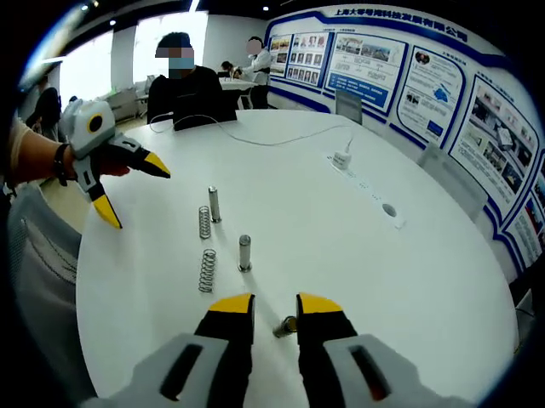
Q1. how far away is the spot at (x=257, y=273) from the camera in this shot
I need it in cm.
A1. Approx. 20.4 cm.

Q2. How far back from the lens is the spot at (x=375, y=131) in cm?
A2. Approx. 184.2 cm.

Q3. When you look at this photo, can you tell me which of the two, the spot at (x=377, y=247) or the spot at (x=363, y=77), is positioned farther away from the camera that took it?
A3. The spot at (x=363, y=77).

